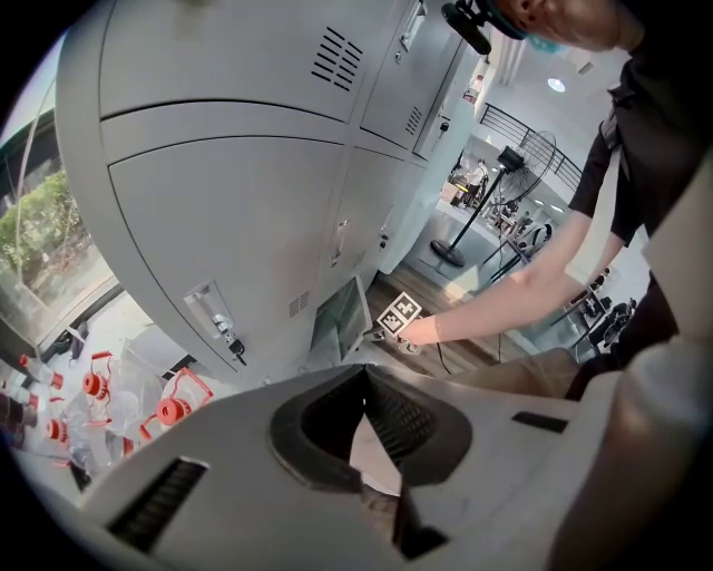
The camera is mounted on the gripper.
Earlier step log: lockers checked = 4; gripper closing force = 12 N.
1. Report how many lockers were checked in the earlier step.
4 lockers
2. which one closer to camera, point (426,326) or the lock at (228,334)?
The lock at (228,334).
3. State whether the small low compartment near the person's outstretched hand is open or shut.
It is open.
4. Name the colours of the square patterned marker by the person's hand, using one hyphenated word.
Black-and-white
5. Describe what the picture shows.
A fisheye view shows a person in a dark short-sleeved top reaching down beside grey metal lockers, with red-capped clear bottles by a window on the left and a standing fan in the background.
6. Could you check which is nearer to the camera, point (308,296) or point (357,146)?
Point (357,146).
